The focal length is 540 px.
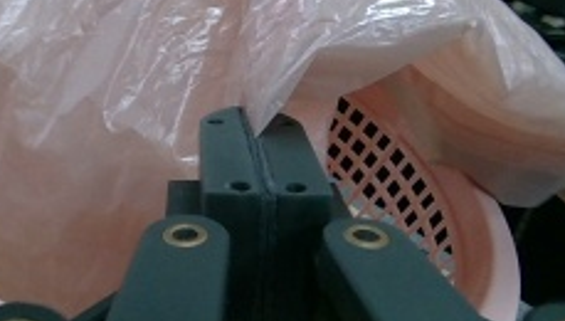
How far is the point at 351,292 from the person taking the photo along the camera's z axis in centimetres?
6.9

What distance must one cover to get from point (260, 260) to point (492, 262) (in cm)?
14.8

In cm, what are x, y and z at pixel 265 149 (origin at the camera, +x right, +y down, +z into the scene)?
(-0.4, -0.2, 10.6)

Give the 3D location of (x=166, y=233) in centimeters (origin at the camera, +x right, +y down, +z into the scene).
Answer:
(-1.7, 1.1, 7.7)

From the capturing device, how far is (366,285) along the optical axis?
0.068m

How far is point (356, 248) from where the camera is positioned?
3.01 inches

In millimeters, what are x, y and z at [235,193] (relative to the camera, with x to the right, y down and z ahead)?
(-8, 5, 87)

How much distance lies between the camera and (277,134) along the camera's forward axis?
0.387 ft

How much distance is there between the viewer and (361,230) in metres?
0.081

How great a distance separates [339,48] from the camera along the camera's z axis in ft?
0.447

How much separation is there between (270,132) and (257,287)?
4.0cm

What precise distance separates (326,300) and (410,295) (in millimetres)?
17

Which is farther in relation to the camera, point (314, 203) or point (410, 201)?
point (410, 201)

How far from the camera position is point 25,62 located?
0.164 meters

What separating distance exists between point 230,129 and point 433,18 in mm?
68

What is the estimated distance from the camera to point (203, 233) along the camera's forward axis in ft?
0.253

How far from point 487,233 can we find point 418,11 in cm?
11.3

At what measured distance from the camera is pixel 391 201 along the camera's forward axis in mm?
267

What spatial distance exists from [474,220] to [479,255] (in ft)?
0.058
